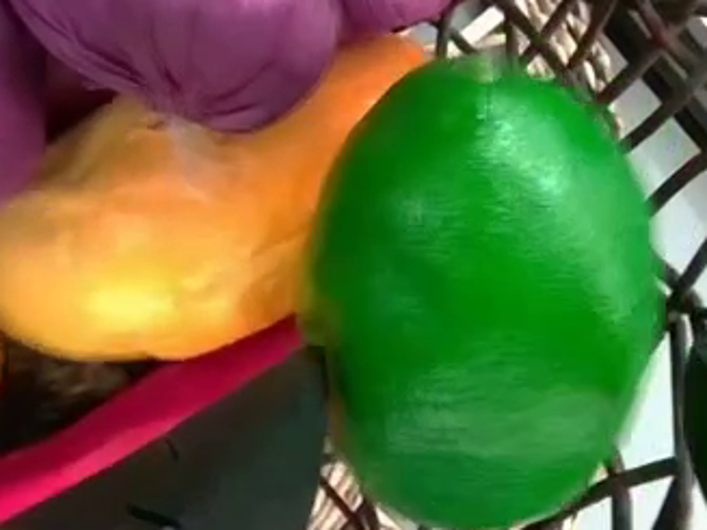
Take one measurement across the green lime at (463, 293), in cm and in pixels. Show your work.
True size ≈ 5.7 cm
Opposite edges: (305, 293), (662, 293)
Apparent size = 662 - 305 = 357 px
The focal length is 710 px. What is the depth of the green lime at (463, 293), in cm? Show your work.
Depth = focal length × true size / apparent size = 710 × 5.7 / 357 = 11.3 cm
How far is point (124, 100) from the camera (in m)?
0.132
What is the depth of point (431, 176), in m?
0.103
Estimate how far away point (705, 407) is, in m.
0.097
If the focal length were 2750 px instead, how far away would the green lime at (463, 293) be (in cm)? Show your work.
Depth = focal length × true size / apparent size = 2750 × 5.7 / 357 = 43.9 cm
